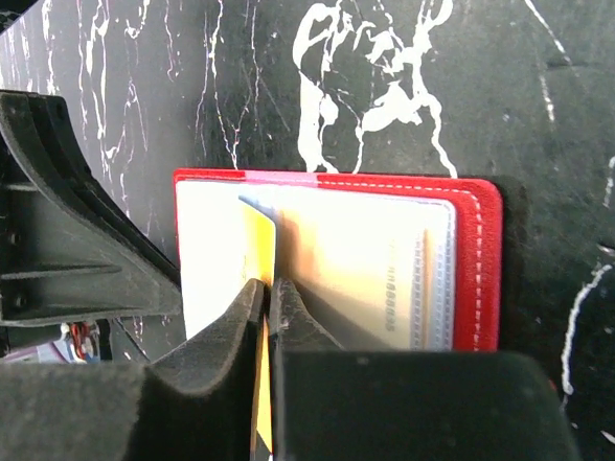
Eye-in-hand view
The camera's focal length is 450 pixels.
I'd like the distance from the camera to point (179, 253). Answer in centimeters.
21.2 cm
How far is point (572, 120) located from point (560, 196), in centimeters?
1.5 cm
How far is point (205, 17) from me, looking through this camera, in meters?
0.181 m
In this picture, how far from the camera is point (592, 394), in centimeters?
9.6 cm
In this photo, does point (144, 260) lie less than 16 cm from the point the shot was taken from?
No
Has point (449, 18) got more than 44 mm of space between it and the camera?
Yes
